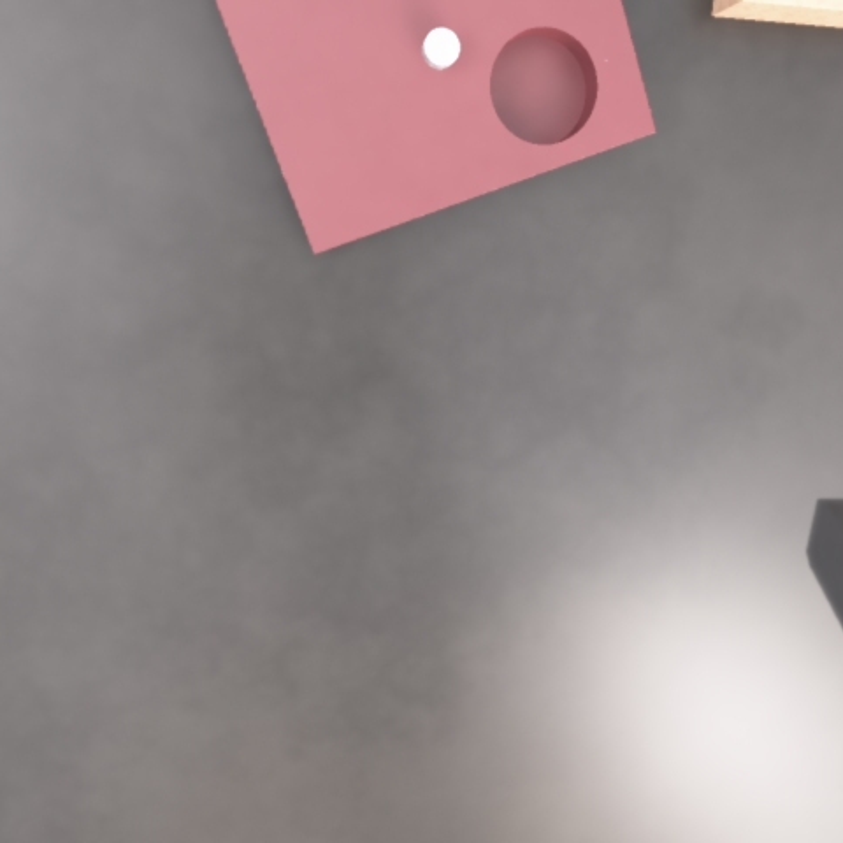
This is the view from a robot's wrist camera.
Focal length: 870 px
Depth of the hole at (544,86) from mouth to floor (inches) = 0.6
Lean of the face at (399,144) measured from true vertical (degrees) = 90
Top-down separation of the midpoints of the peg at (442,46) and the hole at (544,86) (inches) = 1.7
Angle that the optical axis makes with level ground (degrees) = 75
